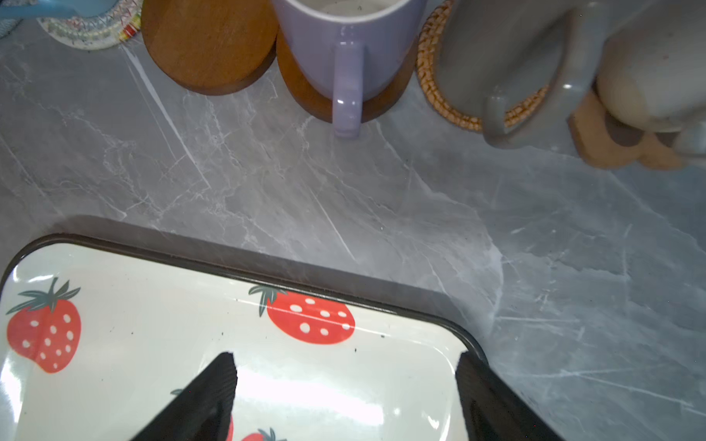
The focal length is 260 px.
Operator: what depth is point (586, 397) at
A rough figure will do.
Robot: 20 centimetres
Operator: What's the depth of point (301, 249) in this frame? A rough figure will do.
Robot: 20 centimetres
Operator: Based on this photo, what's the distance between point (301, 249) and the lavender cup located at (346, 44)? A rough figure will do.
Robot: 13 centimetres
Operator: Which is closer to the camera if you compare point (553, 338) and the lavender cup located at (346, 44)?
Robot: the lavender cup located at (346, 44)
